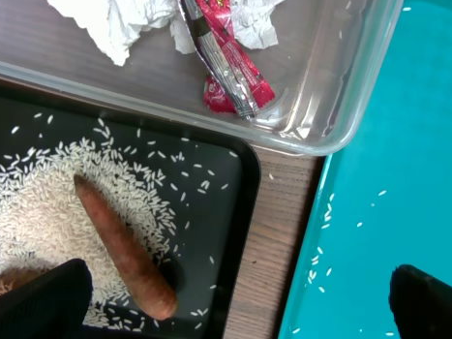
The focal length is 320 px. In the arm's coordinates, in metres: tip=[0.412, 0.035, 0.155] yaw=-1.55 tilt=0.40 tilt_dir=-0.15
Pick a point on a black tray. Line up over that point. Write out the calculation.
Black tray: at (221, 203)
Spot straight below the gripper: (227, 194)
Offset right in the image: about -0.006 m
Offset up in the image: about -0.007 m
Image right, in the arm's axes = (cos(yaw), sin(yaw)) = (cos(-1.55), sin(-1.55)) = (0.021, -1.000)
Image up, in the arm's axes = (-sin(yaw), cos(yaw)) = (1.000, 0.021)
Move = offset right * image right + offset up * image up = -0.006 * (0.021, -1.000) + (-0.007) * (1.000, 0.021) = (-0.007, 0.006) m
Goal = tip + move = (0.412, 0.035) + (-0.007, 0.006) = (0.405, 0.041) m
Distance to move = sqrt((-0.007)^2 + 0.006^2) = 0.009 m
Lined up before moving (within 0.02 m)? 0.009 < 0.02, so yes
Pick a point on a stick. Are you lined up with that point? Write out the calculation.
Stick: at (125, 247)
Spot straight below the gripper: (227, 194)
Offset right in the image: about -0.076 m
Offset up in the image: about -0.035 m
Image right, in the arm's axes = (cos(yaw), sin(yaw)) = (cos(-1.55), sin(-1.55)) = (0.021, -1.000)
Image up, in the arm's axes = (-sin(yaw), cos(yaw)) = (1.000, 0.021)
Move = offset right * image right + offset up * image up = -0.076 * (0.021, -1.000) + (-0.035) * (1.000, 0.021) = (-0.037, 0.075) m
Goal = tip + move = (0.412, 0.035) + (-0.037, 0.075) = (0.375, 0.110) m
Distance to move = sqrt((-0.037)^2 + 0.075^2) = 0.084 m
Lined up (within 0.02 m)? 0.084 >= 0.02, so no
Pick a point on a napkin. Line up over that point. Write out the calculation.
Napkin: at (115, 14)
Spot straight below the gripper: (227, 194)
Offset right in the image: about -0.072 m
Offset up in the image: about 0.124 m
Image right, in the arm's axes = (cos(yaw), sin(yaw)) = (cos(-1.55), sin(-1.55)) = (0.021, -1.000)
Image up, in the arm's axes = (-sin(yaw), cos(yaw)) = (1.000, 0.021)
Move = offset right * image right + offset up * image up = -0.072 * (0.021, -1.000) + 0.124 * (1.000, 0.021) = (0.122, 0.075) m
Goal = tip + move = (0.412, 0.035) + (0.122, 0.075) = (0.534, 0.110) m
Distance to move = sqrt(0.122^2 + 0.075^2) = 0.143 m
Lined up before moving (within 0.02 m)? 0.143 >= 0.02, so no
